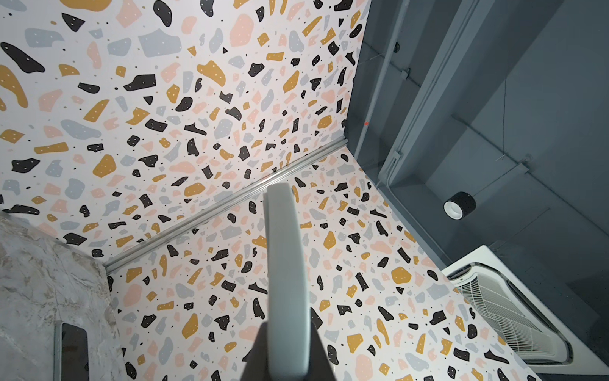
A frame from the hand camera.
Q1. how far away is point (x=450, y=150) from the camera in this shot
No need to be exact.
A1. 289 cm

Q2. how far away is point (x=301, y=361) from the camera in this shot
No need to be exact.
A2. 7 cm

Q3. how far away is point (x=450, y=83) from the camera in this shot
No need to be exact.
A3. 227 cm

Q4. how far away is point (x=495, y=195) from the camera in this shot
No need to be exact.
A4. 266 cm

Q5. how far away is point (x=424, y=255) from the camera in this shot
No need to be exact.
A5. 92 cm

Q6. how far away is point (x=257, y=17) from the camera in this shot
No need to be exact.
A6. 52 cm

